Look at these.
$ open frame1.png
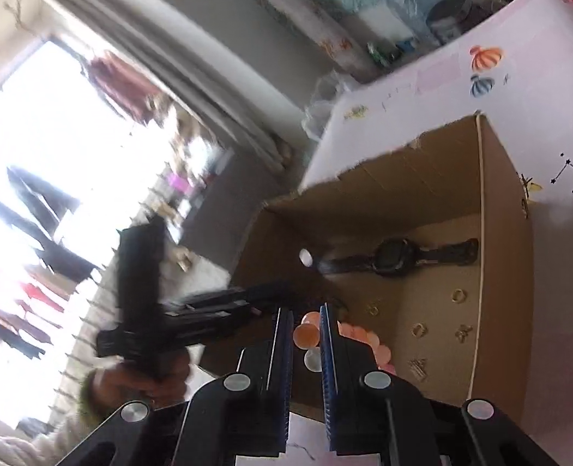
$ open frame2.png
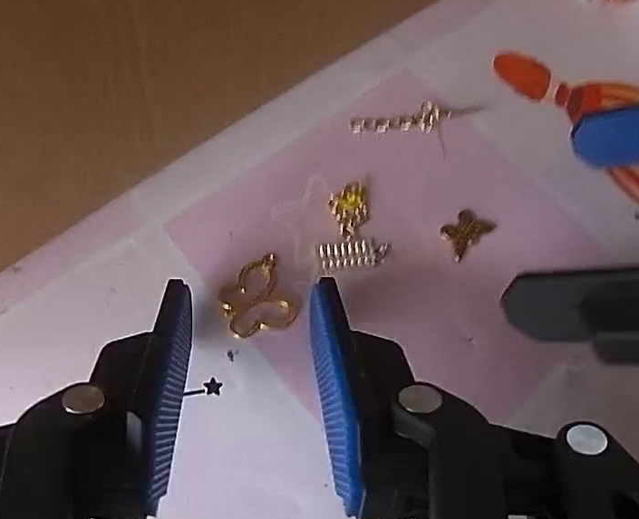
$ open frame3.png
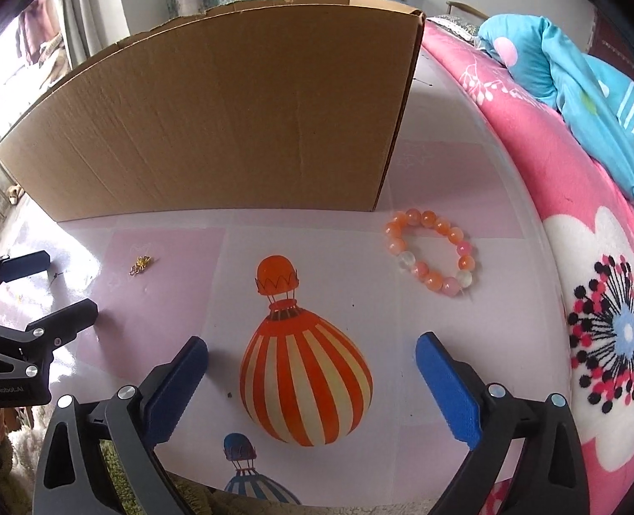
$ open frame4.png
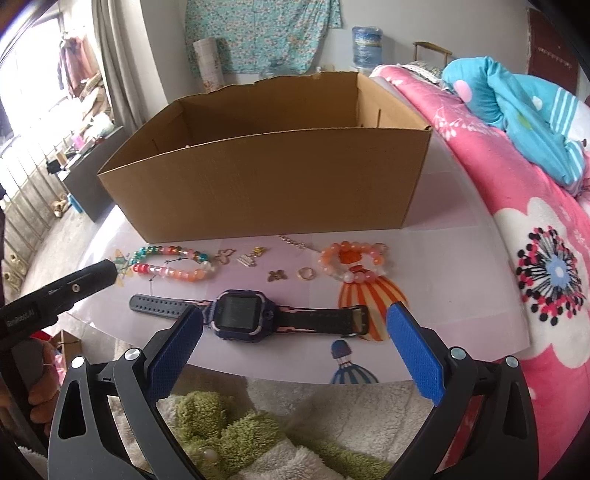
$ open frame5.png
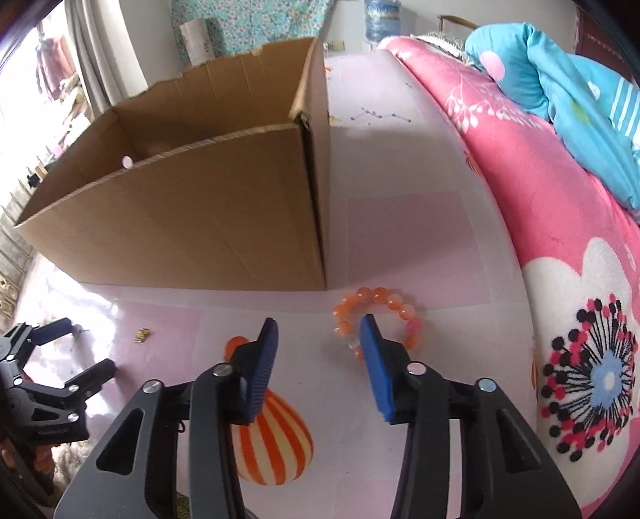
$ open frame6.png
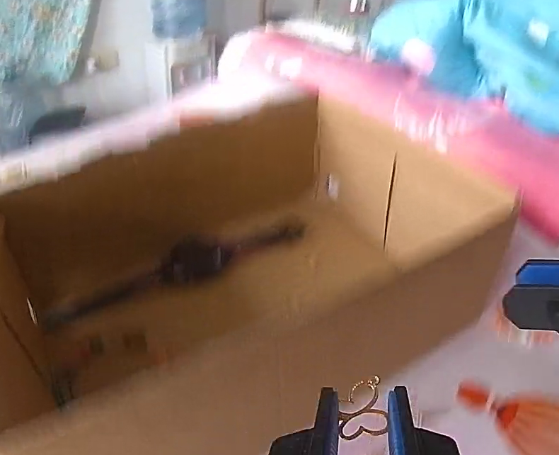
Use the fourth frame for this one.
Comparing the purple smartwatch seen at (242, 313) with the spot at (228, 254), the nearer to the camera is the purple smartwatch seen at (242, 313).
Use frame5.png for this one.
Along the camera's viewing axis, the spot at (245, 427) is 11.2 cm out.
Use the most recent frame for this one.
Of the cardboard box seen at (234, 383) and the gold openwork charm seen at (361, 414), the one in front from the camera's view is the cardboard box.
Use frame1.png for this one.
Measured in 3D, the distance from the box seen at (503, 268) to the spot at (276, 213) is 30.0 cm.
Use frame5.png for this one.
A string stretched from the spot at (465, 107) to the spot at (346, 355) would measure 34.2 cm.
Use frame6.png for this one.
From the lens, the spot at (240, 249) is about 36.4 cm away.
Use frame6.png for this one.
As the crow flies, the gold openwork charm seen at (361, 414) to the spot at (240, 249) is 17.6 cm.
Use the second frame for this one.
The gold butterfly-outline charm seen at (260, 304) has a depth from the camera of 13.5 cm.
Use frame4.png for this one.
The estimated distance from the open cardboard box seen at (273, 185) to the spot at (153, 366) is 14.6 cm.
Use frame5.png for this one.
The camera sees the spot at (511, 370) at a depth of 10.6 cm.
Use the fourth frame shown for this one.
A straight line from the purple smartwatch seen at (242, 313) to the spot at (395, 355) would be 12.1 cm long.
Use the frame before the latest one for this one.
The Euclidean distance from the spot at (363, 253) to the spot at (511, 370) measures 12.7 cm.
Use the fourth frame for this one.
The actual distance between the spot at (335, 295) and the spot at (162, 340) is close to 13.7 cm.
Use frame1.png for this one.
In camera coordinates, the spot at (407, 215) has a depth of 33.7 cm.
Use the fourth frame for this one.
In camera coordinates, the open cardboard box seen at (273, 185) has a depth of 17.1 cm.
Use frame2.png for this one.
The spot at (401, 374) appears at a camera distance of 8.9 cm.
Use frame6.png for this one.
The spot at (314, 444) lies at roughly 8.5 cm from the camera.
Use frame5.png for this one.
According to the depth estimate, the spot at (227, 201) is 8.0 cm from the camera.
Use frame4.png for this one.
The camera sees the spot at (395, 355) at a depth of 14.3 cm.
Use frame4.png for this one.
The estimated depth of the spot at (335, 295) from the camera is 18.0 cm.
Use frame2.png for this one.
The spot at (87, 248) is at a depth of 13.4 cm.
